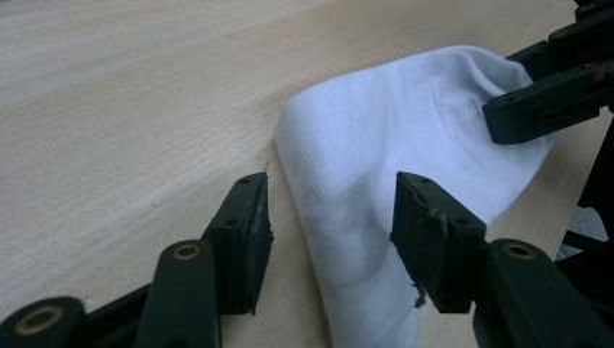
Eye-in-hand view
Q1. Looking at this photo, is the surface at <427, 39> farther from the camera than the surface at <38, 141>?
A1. yep

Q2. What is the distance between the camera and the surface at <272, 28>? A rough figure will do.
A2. 15 centimeters

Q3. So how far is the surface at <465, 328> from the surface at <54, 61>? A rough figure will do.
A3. 19 centimeters

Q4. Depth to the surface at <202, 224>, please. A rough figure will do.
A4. 11 centimeters

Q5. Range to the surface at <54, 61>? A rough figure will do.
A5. 11 centimeters

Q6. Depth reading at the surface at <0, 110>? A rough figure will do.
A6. 9 centimeters

